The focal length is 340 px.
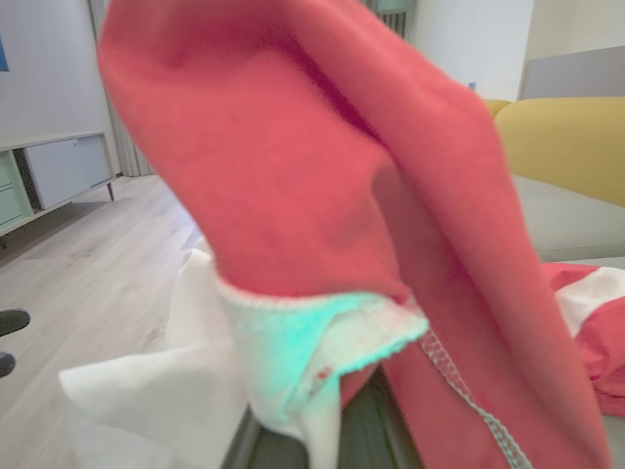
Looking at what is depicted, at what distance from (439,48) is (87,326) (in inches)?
129.76

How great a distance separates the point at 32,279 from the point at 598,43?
316.1 centimetres

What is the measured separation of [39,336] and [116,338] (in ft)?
0.863

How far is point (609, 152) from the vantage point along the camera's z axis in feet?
3.601

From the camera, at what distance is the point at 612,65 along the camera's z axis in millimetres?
1442

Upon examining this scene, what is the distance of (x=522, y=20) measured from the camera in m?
2.010

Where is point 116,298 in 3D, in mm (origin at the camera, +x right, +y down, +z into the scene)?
(-745, 244, 1302)

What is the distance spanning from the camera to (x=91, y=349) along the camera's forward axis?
1023 mm

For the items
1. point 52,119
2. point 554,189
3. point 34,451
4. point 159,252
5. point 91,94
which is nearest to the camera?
point 34,451

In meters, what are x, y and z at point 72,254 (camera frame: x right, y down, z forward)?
(-1.200, 0.100, 1.711)

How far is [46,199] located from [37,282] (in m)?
0.640

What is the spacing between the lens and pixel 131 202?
8.693 ft

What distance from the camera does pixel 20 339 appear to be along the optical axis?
107.1cm

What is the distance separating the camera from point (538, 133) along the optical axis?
1.447 m

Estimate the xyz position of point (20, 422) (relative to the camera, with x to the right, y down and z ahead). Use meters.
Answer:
(-0.682, 0.439, 0.779)

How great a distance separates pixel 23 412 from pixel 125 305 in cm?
47.9

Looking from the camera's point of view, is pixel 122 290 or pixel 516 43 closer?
pixel 122 290

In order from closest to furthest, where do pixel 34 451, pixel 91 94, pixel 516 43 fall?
pixel 34 451 → pixel 516 43 → pixel 91 94

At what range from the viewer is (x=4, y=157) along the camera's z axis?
1581mm

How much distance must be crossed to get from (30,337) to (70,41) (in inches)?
102.71

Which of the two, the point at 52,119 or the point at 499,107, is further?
the point at 52,119

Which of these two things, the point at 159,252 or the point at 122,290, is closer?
the point at 122,290

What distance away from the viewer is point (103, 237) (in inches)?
75.41
